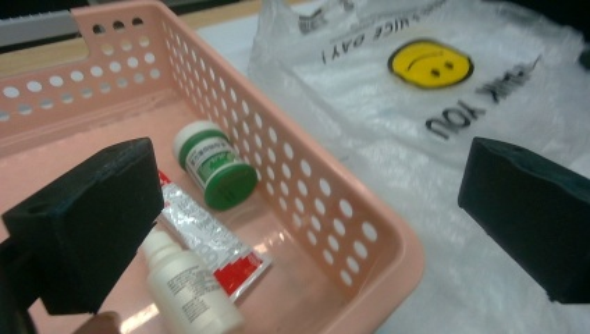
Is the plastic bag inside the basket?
No, the plastic bag is outside the basket.

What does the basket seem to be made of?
The basket seems to be made of plastic.

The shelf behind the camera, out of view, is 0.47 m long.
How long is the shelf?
The shelf is 0.47 m long.

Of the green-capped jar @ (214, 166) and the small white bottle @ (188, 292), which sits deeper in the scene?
the green-capped jar

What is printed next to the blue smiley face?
The smiley is yellow; "THANK YOU" is beside it.

